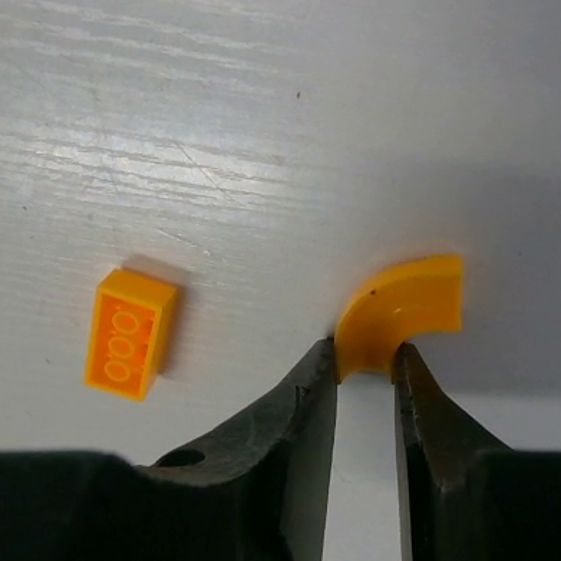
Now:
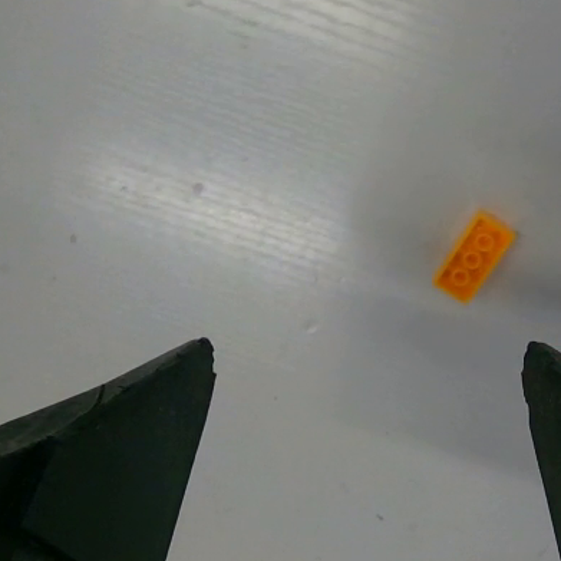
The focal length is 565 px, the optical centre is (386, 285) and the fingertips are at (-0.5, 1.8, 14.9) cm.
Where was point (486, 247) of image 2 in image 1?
[131, 328]
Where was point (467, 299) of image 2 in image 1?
[139, 396]
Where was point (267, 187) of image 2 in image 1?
out of view
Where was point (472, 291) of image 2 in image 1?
[141, 386]
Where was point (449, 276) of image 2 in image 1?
[102, 370]
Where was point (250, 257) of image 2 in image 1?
out of view
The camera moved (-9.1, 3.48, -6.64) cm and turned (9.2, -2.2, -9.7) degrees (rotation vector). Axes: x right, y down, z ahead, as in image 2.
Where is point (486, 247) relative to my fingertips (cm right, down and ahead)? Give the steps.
Match in image 1: (131, 328)
Lens distortion: small
Without the rotation = (131, 328) rotated by (-9.2, 2.2, 9.7) degrees = (141, 377)
Parallax in x = 141 - 486 = -345 px
Pixels from centre = 141 - 386 = -245 px
Depth = (focal length · move right - pixels from centre · move ahead) / parallax = (565 · (-9.1) - (-245) · (-6.64)) / (-345) = (-5141.5 - 1626.8) / (-345) = -6768.3 / (-345) = 19.6 cm
Right of the camera = (x - centre x) · depth / focal length = (486 - 386) · 19.6 / 565 = 3.5 cm
Down from the camera = (y - centre y) · depth / focal length = (247 - 285) · 19.6 / 565 = -1.3 cm
From the fingertips = (right, down, depth) - fingertips = (3.5, -1.3, 19.6) - (-0.5, 1.8, 14.9) = (4.0, -3.1, 4.7) cm
Between the fingers? no
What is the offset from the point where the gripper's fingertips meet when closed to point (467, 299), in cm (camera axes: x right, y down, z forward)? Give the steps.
Match in image 1: (139, 396)
Lens distortion: small
Without the rotation = (139, 396) rotated by (-9.2, 2.2, 9.7) degrees = (132, 448)
Parallax in x = 132 - 467 = -335 px
Pixels from centre = 132 - 386 = -254 px
Depth = (focal length · move right - pixels from centre · move ahead) / parallax = (565 · (-9.1) - (-254) · (-6.64)) / (-335) = (-5141.5 - 1686.56) / (-335) = -6828.06 / (-335) = 20.4 cm
Right of the camera = (x - centre x) · depth / focal length = (467 - 386) · 20.4 / 565 = 2.9 cm
Down from the camera = (y - centre y) · depth / focal length = (299 - 285) · 20.4 / 565 = 0.5 cm
From the fingertips = (right, down, depth) - fingertips = (2.9, 0.5, 20.4) - (-0.5, 1.8, 14.9) = (3.4, -1.3, 5.5) cm
Between the fingers? no
